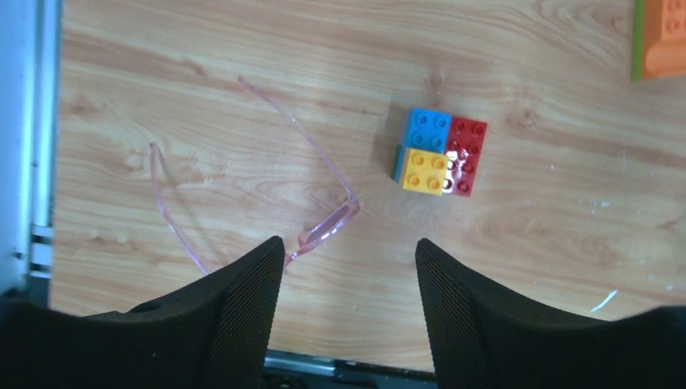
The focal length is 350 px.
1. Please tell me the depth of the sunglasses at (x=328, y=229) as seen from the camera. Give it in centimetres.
33.8 cm from the camera.
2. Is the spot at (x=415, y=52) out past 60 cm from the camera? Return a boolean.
false
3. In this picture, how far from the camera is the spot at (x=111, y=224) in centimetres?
It's roughly 32.6 cm from the lens.
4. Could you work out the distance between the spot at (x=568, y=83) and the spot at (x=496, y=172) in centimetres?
~10.4 cm
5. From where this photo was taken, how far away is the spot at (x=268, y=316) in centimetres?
It's about 12.1 cm away.
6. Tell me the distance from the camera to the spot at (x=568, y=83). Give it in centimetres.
Roughly 32.4 cm from the viewpoint.
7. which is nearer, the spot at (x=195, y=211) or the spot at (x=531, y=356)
It's the spot at (x=531, y=356).
